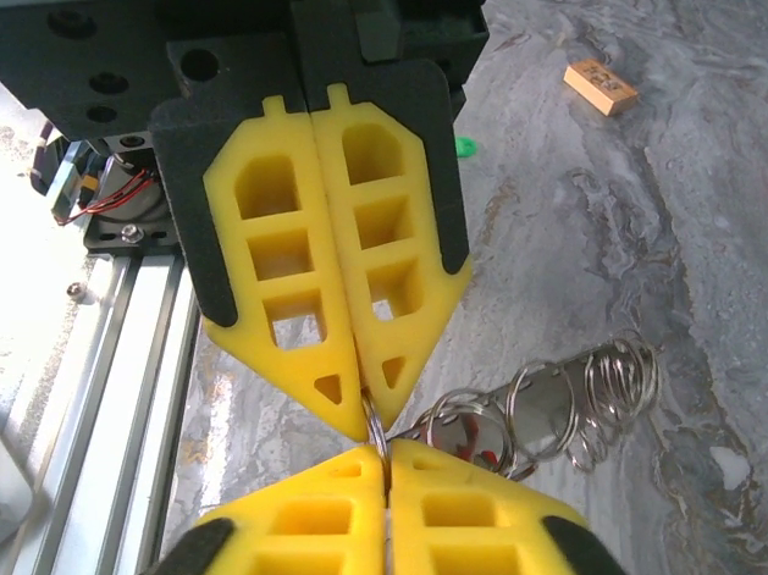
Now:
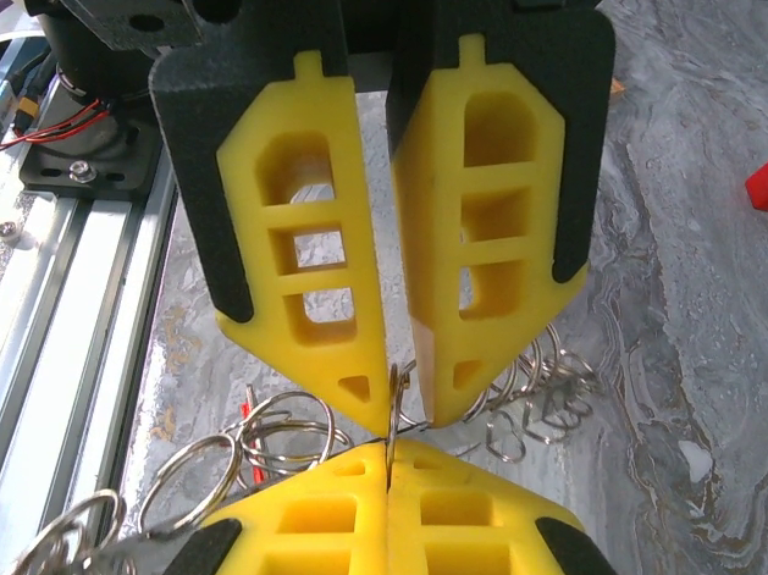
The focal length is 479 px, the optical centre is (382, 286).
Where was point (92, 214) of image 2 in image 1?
[141, 268]
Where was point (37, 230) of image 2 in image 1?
[98, 287]
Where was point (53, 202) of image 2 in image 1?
[110, 261]
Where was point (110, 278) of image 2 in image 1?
[158, 323]
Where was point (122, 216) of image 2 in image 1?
[166, 268]
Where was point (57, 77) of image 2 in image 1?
[112, 156]
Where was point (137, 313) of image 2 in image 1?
[180, 352]
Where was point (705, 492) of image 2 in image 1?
[742, 500]
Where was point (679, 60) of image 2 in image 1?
[701, 54]
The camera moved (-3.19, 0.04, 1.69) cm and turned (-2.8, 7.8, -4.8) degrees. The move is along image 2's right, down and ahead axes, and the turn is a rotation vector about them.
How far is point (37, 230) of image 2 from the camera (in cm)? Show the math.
Same point in image 1: (98, 287)
Lens distortion: small
Corrected for the turn = (98, 287) rotated by (2.8, -7.8, 4.8) degrees = (3, 233)
Shift in x = 3 - 37 = -34 px
Pixels from centre = 3 - 382 = -379 px
Depth = (focal length * move right - pixels from centre * move ahead) / shift = (479 * (-3.19) - (-379) * 1.69) / (-34) = (-1528.01 - (-640.51)) / (-34) = -887.5 / (-34) = 26.1 cm
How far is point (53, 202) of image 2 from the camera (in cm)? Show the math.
Same point in image 1: (110, 261)
Lens distortion: small
Corrected for the turn = (110, 261) rotated by (2.8, -7.8, 4.8) degrees = (19, 206)
Shift in x = 19 - 53 = -34 px
Pixels from centre = 19 - 382 = -363 px
Depth = (focal length * move right - pixels from centre * move ahead) / shift = (479 * (-3.19) - (-363) * 1.69) / (-34) = (-1528.01 - (-613.47)) / (-34) = -914.54 / (-34) = 26.9 cm
